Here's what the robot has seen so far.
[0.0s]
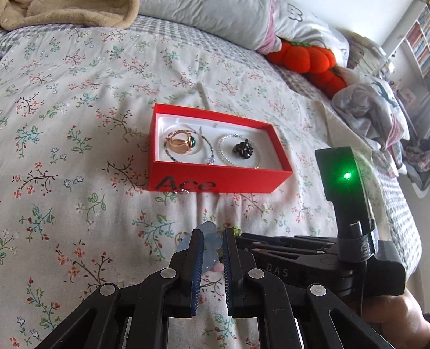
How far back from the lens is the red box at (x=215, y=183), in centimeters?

23.6

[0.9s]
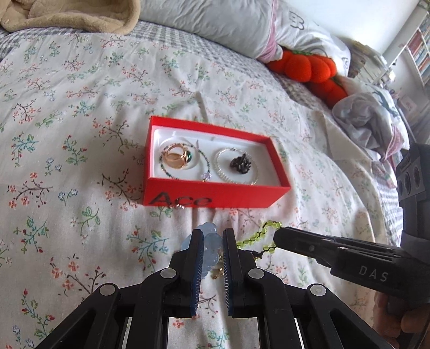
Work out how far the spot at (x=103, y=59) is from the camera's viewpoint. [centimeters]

32.9

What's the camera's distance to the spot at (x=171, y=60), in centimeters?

38.8

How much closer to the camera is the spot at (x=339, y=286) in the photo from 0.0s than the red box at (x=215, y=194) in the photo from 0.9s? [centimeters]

13.1

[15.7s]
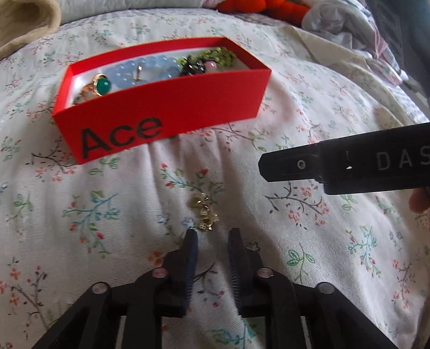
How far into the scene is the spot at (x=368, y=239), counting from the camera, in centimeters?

12.6

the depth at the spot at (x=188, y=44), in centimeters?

17.7

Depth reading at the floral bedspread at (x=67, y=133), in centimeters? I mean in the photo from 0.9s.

20.7

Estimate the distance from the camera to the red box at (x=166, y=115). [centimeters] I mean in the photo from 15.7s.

14.3

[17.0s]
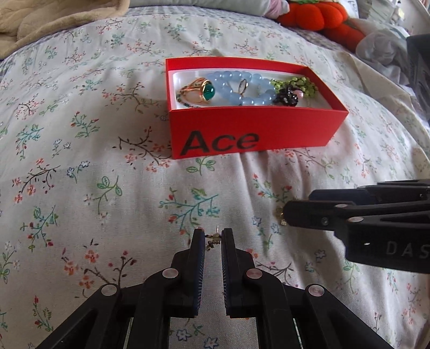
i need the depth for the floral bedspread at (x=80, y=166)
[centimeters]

14.5

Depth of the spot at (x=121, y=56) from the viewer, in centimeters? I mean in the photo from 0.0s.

34.3

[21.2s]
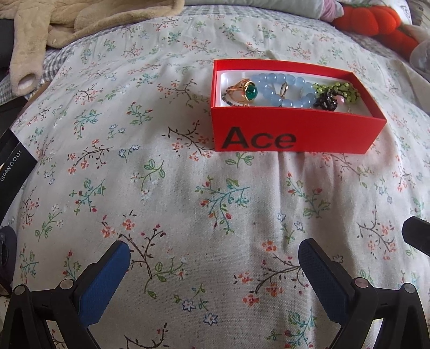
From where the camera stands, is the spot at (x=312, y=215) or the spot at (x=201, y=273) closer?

spot at (x=201, y=273)

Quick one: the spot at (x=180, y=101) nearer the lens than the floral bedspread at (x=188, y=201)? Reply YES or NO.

NO

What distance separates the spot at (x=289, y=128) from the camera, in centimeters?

16.0

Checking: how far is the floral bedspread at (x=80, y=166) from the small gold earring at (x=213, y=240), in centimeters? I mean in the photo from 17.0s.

13.0

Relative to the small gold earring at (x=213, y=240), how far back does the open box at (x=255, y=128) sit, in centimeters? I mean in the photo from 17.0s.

2.1

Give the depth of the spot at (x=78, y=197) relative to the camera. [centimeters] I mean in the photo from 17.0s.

13.2

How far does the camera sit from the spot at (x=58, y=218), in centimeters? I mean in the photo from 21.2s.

14.9

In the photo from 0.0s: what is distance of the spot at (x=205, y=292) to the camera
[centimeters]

17.9

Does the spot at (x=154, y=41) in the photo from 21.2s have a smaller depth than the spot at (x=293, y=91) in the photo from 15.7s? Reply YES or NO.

NO

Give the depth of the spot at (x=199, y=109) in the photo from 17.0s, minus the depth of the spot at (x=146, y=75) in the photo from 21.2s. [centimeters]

-13.9

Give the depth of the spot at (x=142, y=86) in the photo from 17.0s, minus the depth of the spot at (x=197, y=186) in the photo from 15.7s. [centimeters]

7.3

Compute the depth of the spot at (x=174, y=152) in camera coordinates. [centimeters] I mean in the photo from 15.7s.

16.1

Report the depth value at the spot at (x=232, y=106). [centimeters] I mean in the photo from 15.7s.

16.6

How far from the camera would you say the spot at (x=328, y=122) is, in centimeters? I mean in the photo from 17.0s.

17.0

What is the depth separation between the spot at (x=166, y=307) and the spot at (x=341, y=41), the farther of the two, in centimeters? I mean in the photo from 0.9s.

75.1

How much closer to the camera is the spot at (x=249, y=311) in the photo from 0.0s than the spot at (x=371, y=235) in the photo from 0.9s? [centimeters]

25.7

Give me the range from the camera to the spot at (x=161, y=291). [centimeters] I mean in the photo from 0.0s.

6.5

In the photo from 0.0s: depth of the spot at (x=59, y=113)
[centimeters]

20.6

